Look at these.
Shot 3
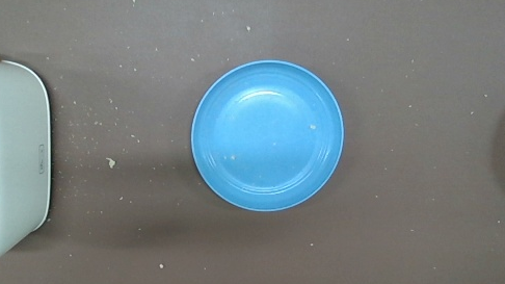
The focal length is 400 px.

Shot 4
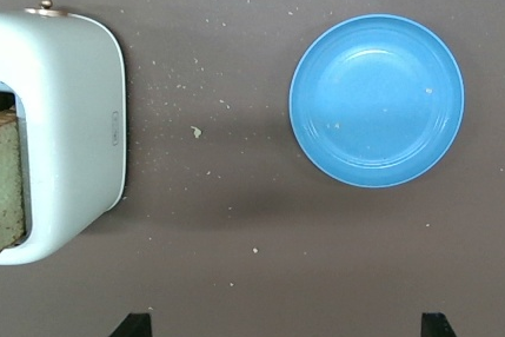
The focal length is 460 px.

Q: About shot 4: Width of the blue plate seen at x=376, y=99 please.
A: Close to 199 millimetres.
